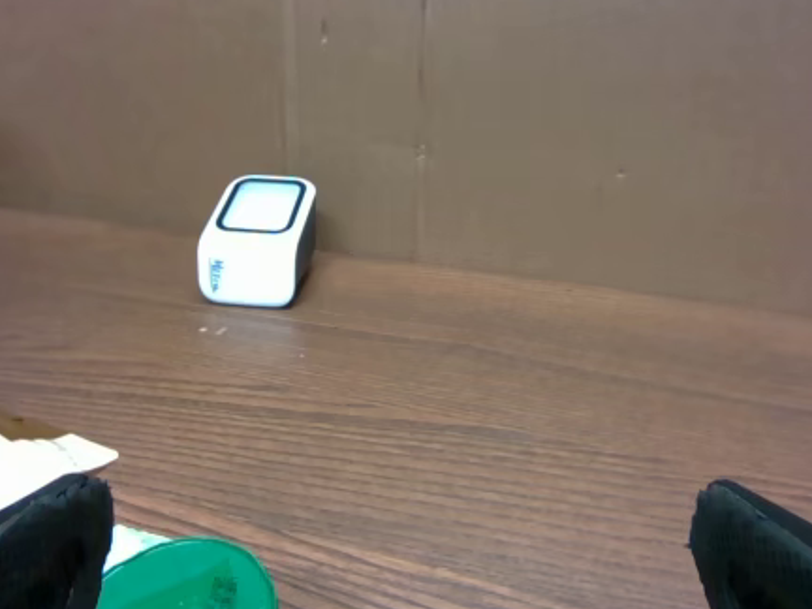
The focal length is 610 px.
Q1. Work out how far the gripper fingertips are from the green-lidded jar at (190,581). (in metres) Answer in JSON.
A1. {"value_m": 0.140}

